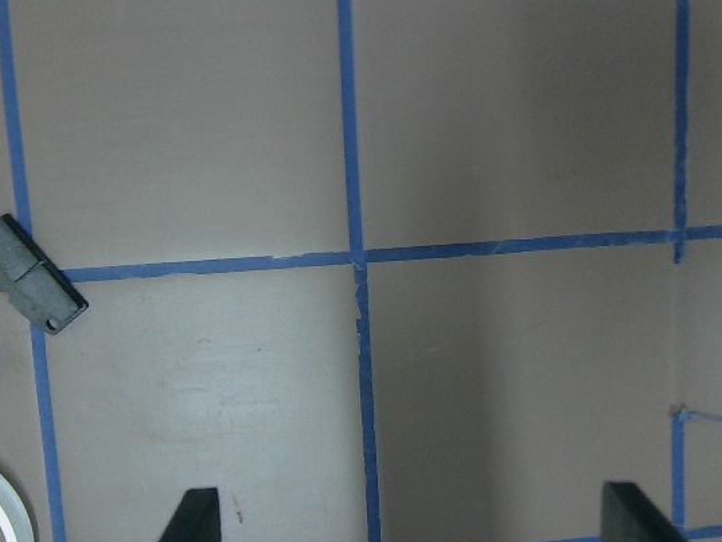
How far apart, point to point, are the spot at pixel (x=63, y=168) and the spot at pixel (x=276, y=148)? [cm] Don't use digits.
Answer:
fifteen centimetres
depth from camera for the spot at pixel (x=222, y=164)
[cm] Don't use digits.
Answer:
forty-five centimetres
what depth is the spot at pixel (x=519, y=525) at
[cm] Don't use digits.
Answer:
forty-nine centimetres
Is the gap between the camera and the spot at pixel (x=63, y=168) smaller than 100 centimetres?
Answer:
yep
